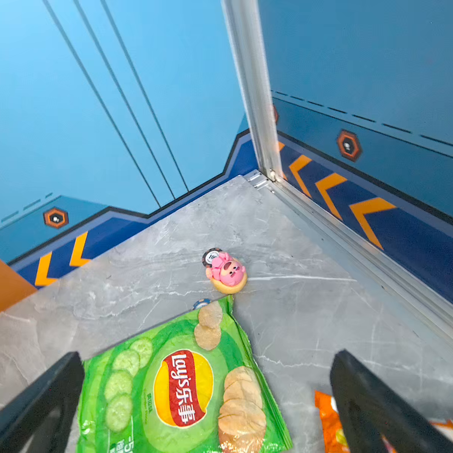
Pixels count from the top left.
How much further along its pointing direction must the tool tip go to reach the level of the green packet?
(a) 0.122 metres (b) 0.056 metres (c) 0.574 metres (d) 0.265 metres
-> (a) 0.122 metres
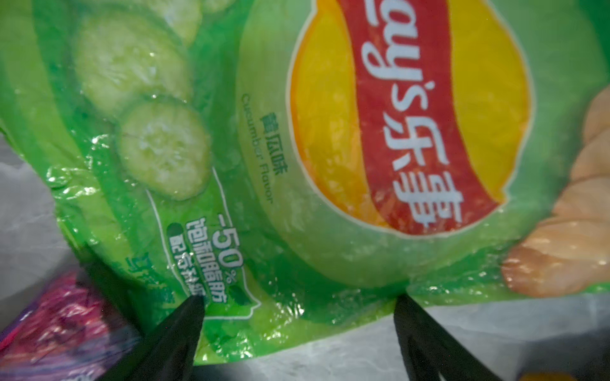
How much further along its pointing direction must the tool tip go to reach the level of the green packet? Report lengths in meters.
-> 0.010 metres
